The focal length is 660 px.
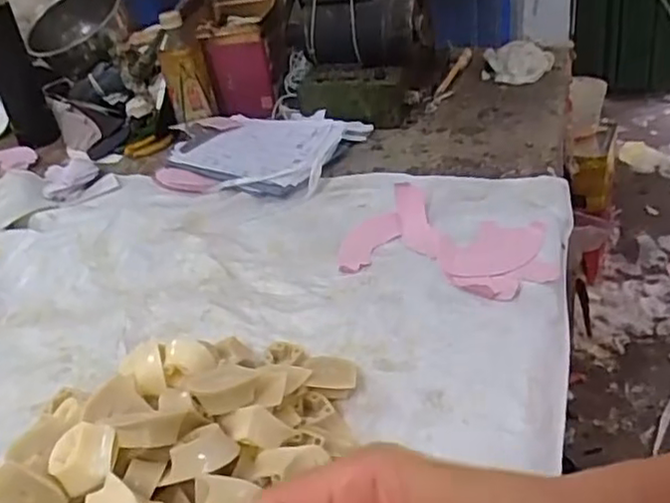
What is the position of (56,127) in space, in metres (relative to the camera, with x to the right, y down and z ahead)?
(-0.446, -0.197, 1.060)

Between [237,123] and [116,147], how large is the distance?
0.694 feet

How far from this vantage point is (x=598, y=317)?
156.7 cm

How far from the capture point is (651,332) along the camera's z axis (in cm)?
151.4

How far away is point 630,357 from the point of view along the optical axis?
1.444 metres

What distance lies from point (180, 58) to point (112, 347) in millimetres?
475

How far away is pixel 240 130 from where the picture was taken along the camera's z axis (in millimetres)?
918

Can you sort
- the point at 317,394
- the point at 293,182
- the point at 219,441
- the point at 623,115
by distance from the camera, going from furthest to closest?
the point at 623,115 > the point at 293,182 > the point at 317,394 > the point at 219,441

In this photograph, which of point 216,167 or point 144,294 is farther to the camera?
point 216,167

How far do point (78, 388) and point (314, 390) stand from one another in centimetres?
21.1

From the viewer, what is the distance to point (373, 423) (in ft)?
1.658

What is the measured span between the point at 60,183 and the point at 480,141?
56.5 centimetres

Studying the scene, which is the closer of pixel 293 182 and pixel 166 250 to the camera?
pixel 166 250

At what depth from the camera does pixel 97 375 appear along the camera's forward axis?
0.589 m

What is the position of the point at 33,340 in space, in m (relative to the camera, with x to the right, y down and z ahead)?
(-0.291, 0.085, 0.643)

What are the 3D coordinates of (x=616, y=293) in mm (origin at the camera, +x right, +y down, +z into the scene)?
(696, 103, 1640)

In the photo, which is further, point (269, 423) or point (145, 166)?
point (145, 166)

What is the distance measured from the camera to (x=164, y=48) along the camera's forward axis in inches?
36.24

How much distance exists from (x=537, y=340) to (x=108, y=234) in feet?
1.526

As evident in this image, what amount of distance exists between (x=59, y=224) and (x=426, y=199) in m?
0.420

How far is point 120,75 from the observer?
3.550 feet

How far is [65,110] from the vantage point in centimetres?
107.2

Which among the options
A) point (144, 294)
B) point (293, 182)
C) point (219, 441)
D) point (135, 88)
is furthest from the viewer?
point (135, 88)
